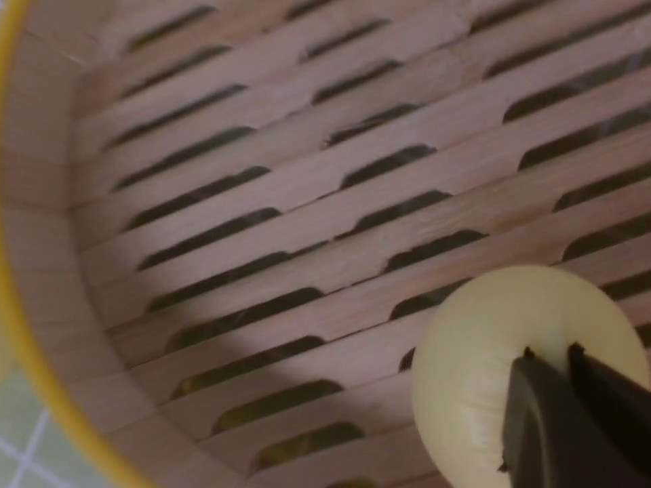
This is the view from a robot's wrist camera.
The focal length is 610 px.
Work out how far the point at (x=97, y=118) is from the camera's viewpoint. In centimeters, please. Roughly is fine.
21 cm
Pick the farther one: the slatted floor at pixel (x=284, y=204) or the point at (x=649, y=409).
the slatted floor at pixel (x=284, y=204)
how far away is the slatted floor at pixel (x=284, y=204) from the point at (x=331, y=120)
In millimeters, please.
30 mm
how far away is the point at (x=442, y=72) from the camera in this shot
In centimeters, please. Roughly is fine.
18 cm
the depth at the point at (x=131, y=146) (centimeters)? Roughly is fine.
20 cm
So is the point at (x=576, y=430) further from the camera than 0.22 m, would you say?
no
